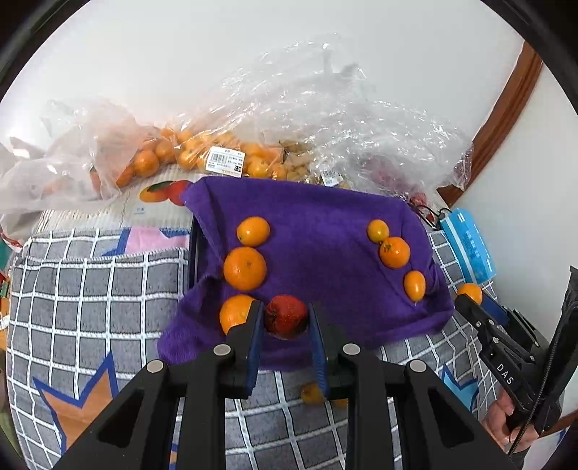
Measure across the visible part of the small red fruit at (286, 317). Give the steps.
True size ≈ 2.3 cm
Opposite edges: (283, 339), (290, 296)
Size in the image = √((290 − 283)² + (339 − 296)²) = 44 px
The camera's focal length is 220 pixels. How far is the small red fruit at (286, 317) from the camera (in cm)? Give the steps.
Distance = focal length × true size / size in the image = 220 × 2.3 / 44 = 11.5 cm
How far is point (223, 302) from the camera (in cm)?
18.4
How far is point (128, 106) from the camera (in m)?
0.24
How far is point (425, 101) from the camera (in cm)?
32.2
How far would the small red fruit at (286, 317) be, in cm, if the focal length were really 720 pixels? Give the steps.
Distance = focal length × true size / size in the image = 720 × 2.3 / 44 = 37.6 cm
